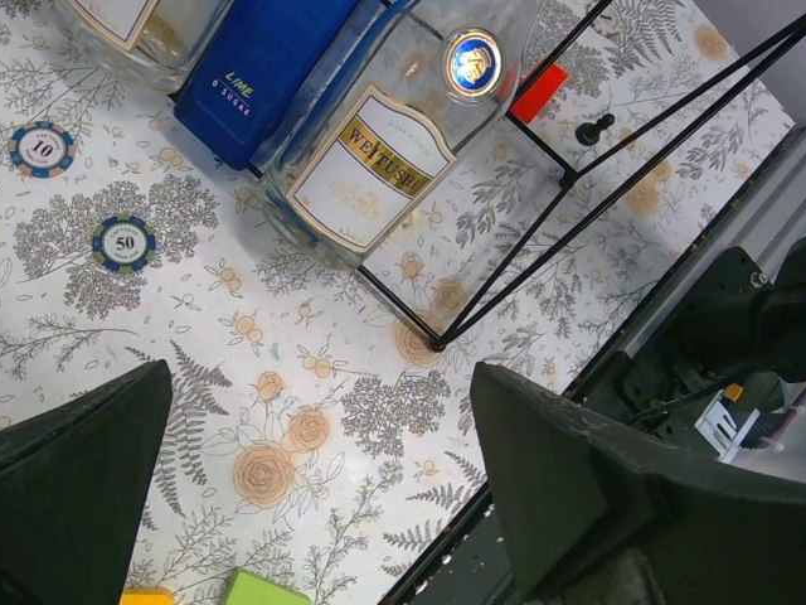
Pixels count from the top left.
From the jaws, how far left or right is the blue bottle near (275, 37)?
Left by 2.8 cm
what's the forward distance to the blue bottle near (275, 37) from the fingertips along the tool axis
23.5 cm
